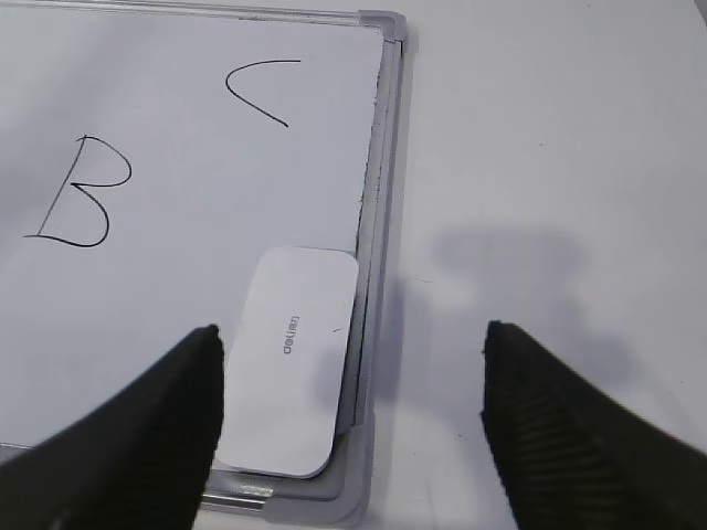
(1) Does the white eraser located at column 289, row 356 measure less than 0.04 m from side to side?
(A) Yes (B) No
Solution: B
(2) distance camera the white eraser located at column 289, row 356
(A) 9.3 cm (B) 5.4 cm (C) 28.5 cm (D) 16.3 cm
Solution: C
